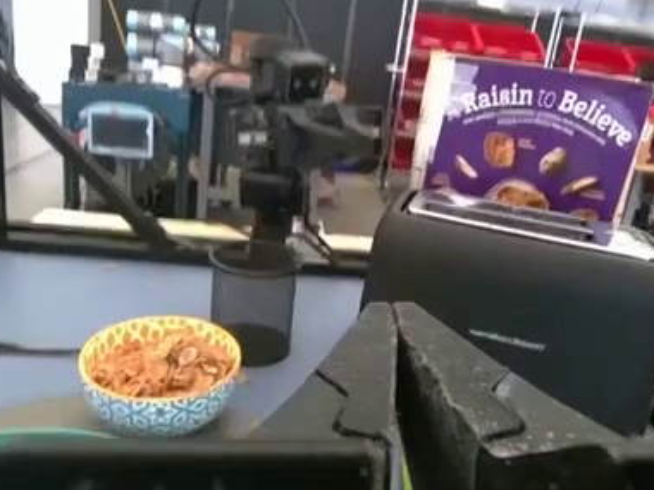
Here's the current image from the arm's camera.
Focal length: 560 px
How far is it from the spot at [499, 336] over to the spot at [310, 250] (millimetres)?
392 mm
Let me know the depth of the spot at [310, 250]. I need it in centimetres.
77.4 cm
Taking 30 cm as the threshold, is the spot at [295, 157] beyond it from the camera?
Yes
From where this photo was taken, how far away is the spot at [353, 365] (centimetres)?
7.6 cm
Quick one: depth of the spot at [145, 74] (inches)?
106.8 in
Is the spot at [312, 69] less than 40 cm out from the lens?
No
